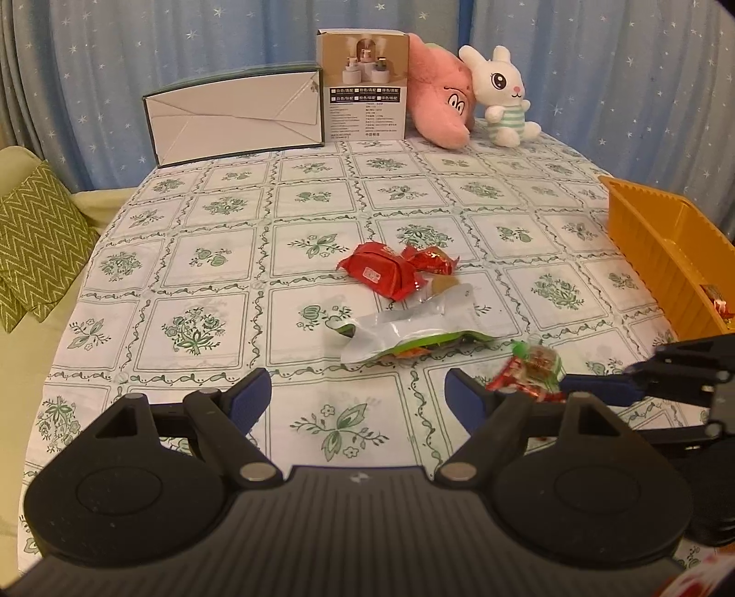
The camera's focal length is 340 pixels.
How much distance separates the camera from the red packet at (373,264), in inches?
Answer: 10 inches
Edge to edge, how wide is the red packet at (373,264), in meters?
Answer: 0.03 meters
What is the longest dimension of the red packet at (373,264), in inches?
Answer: 2 inches
